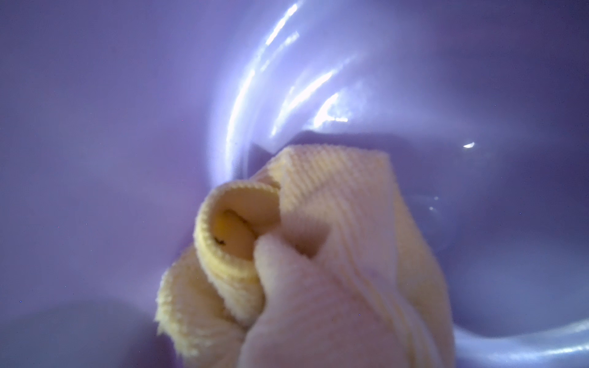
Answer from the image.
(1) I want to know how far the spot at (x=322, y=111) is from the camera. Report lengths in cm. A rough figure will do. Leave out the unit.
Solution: 8
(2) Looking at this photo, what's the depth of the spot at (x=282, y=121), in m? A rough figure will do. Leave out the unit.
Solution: 0.08
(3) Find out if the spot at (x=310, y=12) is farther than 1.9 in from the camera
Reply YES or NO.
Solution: YES
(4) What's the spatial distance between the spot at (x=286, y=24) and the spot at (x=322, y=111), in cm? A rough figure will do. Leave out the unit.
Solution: 3
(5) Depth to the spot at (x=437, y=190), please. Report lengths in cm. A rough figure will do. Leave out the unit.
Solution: 8
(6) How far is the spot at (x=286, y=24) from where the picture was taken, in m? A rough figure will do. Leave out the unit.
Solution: 0.07
